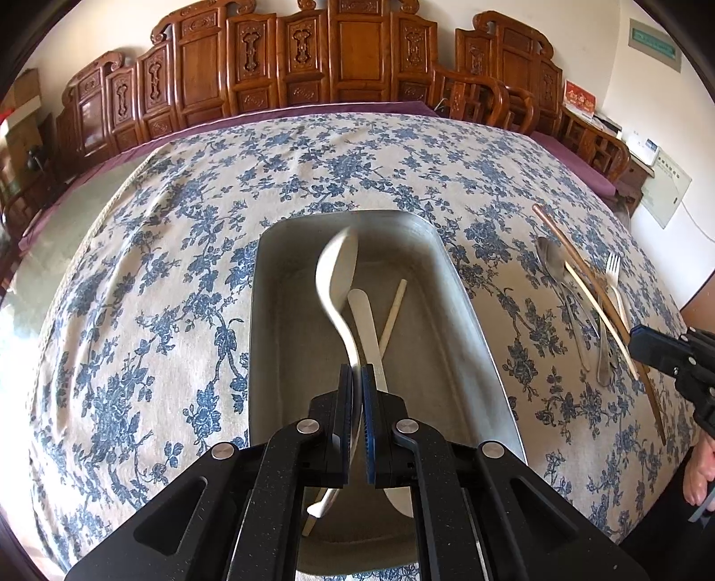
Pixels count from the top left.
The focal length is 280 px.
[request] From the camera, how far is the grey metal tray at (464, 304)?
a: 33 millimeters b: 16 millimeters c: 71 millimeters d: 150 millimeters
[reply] d
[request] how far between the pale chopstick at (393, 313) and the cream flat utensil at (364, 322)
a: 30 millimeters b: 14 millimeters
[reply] a
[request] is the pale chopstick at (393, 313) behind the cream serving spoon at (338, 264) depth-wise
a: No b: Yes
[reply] b
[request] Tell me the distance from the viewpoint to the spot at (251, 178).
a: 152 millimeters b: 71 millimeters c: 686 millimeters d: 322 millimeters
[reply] d
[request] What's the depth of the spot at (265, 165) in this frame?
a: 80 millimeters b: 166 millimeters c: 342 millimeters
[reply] c
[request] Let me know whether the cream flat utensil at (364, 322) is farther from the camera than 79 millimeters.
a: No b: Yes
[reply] b
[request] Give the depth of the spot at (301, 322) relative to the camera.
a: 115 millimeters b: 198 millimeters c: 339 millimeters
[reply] b
